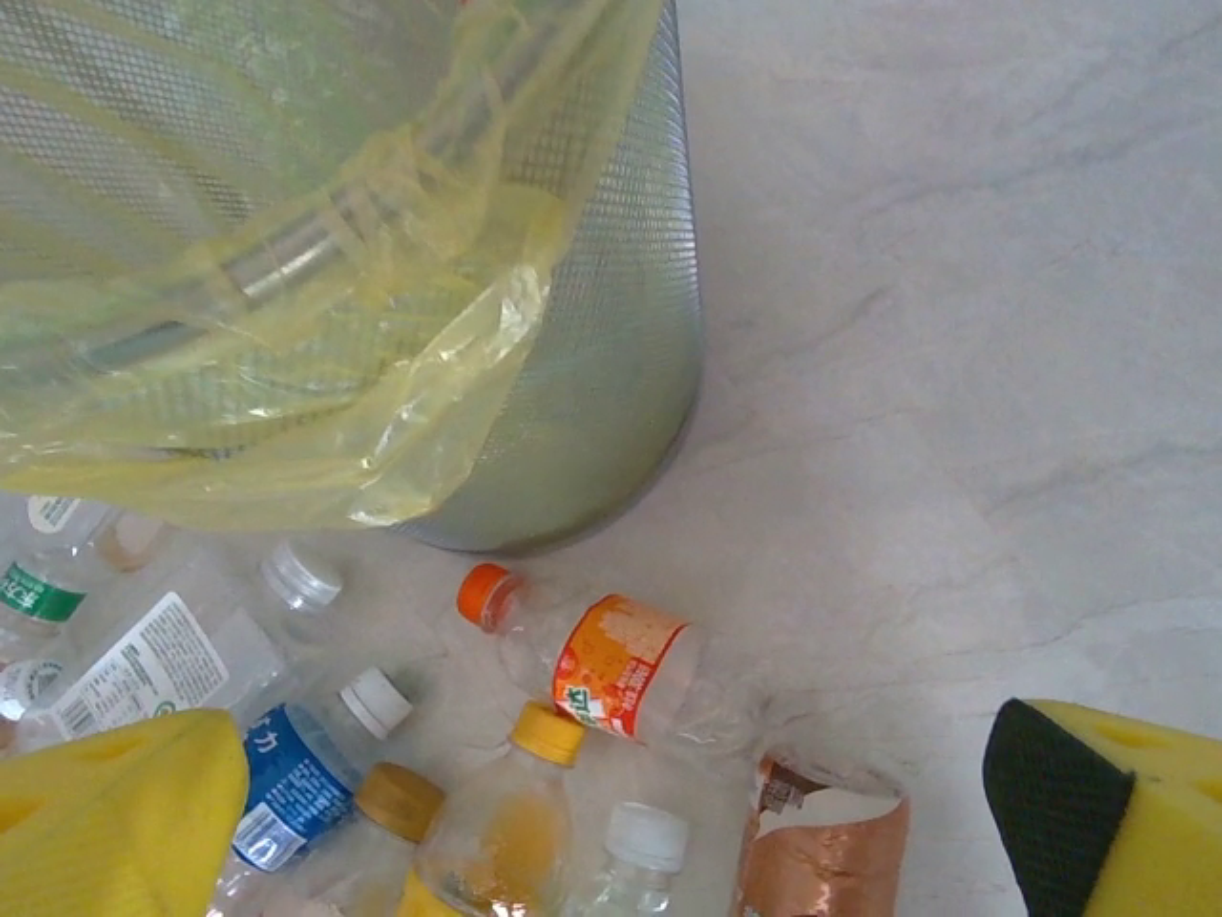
the white printed cap at [646, 835] grasp width	3.2 cm.
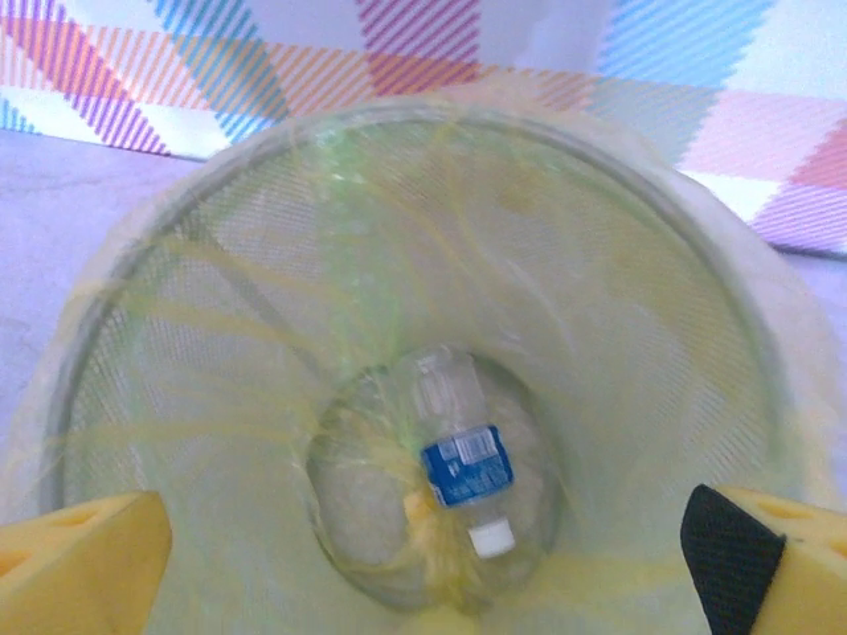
the blue label at [469, 468] grasp width	6.1 cm.
